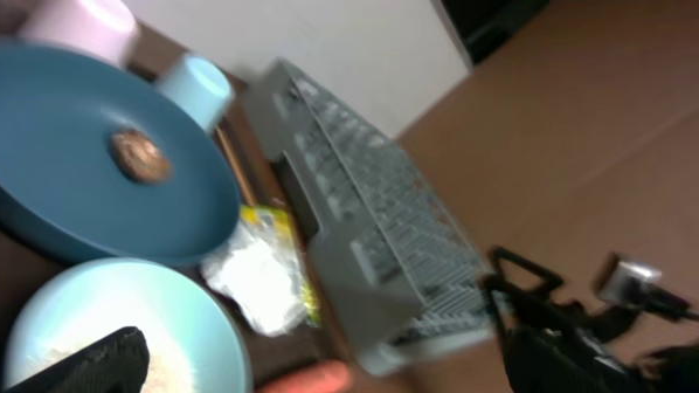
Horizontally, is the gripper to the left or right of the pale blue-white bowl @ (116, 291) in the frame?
right
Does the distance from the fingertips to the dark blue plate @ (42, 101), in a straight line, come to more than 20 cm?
yes
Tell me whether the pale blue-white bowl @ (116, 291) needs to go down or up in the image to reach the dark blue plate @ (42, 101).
up
